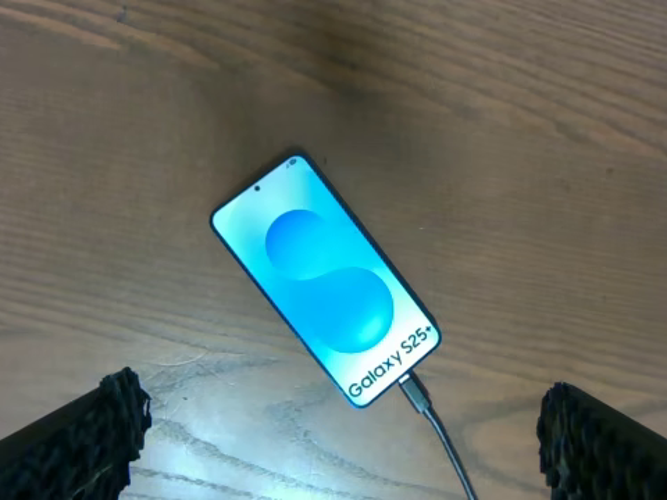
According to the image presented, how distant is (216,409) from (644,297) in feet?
1.028

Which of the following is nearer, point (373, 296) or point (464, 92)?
point (373, 296)

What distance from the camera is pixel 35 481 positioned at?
6.6 centimetres

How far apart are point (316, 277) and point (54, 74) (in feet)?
0.670

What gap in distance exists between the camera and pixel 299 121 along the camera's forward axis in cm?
29.9

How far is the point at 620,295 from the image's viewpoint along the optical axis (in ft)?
1.066

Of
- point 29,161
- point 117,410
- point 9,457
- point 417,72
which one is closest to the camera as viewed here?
point 9,457

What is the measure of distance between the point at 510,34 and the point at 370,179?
154 millimetres

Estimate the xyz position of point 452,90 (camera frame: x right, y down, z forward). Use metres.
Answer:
(0.084, -0.112, 0.316)

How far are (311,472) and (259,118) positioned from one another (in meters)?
0.231

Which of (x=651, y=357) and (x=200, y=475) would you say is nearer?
(x=200, y=475)

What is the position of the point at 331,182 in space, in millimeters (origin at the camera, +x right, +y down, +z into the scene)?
(-1, -45, 300)

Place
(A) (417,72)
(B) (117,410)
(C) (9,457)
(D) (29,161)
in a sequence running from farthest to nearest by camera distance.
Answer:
1. (A) (417,72)
2. (D) (29,161)
3. (B) (117,410)
4. (C) (9,457)

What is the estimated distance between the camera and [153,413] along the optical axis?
27.7cm

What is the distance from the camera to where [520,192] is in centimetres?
31.9

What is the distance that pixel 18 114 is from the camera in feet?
0.902

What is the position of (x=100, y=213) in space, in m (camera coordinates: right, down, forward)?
(-0.143, -0.023, 0.278)

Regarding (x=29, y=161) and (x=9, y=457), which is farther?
(x=29, y=161)

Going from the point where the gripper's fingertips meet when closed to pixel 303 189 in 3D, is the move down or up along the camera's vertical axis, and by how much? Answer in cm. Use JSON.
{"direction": "up", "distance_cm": 7.2}

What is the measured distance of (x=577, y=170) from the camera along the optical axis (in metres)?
0.326

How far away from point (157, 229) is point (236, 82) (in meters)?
0.108

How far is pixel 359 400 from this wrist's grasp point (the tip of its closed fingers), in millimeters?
202

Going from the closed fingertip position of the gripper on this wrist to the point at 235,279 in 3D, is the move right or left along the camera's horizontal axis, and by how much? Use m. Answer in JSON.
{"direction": "left", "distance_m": 0.063}

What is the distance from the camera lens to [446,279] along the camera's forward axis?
0.307 meters

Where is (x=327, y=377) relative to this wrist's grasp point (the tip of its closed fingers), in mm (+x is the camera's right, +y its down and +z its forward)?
(-5, 48, 197)

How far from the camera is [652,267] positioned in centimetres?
33.0

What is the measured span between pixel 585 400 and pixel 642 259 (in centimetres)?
30.8
